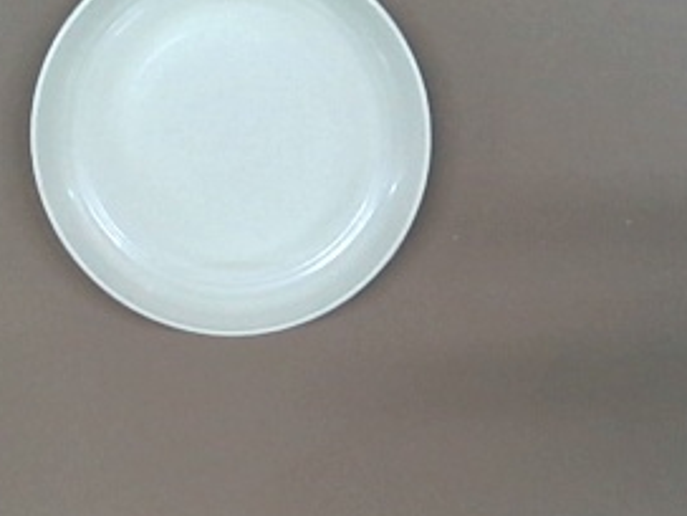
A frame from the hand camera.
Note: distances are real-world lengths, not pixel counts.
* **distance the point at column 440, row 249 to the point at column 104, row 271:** 0.179 meters
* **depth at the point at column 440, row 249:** 0.532 meters
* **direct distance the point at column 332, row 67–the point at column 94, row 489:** 0.274 meters
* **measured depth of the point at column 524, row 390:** 0.558 meters
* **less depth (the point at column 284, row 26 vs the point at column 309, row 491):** The point at column 284, row 26
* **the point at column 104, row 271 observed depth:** 0.500 meters
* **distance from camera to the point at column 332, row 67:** 0.496 meters
